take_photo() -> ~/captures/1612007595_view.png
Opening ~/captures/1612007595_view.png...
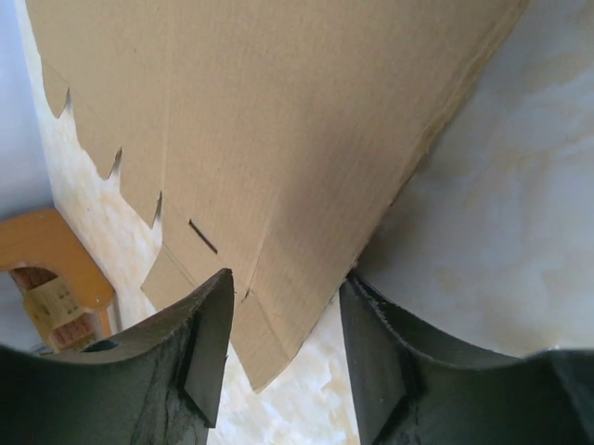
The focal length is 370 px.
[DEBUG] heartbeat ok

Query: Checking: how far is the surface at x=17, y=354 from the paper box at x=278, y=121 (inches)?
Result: 4.9 in.
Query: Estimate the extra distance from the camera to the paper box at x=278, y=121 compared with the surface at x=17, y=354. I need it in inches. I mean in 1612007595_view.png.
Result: 4.3 in.
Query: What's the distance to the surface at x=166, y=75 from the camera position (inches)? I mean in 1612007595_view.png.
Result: 7.4 in.
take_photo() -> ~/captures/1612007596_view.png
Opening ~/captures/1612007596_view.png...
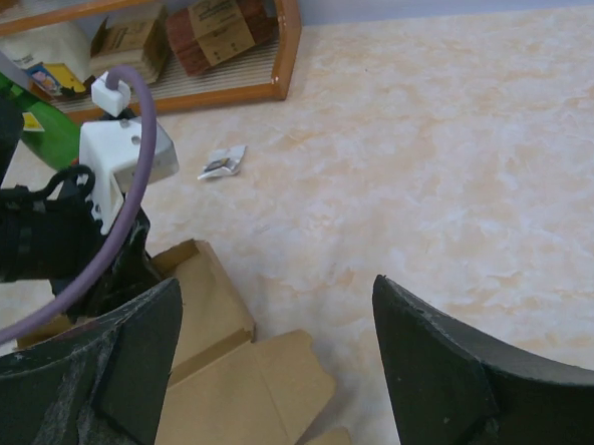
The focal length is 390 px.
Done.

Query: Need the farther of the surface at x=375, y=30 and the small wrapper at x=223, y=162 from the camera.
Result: The surface at x=375, y=30.
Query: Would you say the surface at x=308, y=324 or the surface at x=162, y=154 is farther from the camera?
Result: The surface at x=308, y=324.
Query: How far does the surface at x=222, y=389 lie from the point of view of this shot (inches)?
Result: 13.2 in.
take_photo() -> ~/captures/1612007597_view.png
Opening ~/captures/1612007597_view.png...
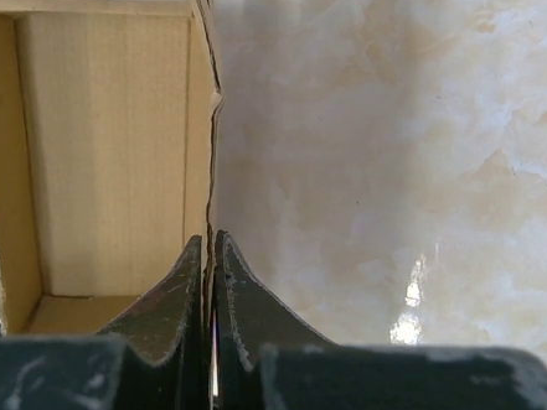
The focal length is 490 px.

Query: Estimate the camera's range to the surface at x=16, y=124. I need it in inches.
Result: 9.0 in.
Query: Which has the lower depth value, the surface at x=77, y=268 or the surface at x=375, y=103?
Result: The surface at x=375, y=103.
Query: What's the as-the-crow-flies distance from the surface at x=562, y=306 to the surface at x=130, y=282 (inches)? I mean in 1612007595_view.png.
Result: 15.5 in.
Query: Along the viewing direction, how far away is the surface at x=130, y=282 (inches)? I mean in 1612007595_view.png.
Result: 15.6 in.
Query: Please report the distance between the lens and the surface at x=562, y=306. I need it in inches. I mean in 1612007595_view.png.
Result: 3.8 in.
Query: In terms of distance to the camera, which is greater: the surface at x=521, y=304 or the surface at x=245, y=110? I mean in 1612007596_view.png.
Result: The surface at x=245, y=110.
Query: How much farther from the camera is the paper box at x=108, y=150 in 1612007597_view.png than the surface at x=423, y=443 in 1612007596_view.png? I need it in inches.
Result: 6.4 in.
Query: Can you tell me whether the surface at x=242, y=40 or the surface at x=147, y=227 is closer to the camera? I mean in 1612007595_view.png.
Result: The surface at x=242, y=40.
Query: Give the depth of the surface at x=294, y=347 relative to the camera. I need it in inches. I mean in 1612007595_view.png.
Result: 7.9 in.
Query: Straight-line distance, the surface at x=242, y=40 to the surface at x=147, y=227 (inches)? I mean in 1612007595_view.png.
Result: 7.8 in.
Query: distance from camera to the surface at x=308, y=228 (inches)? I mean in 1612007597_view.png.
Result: 10.4 in.
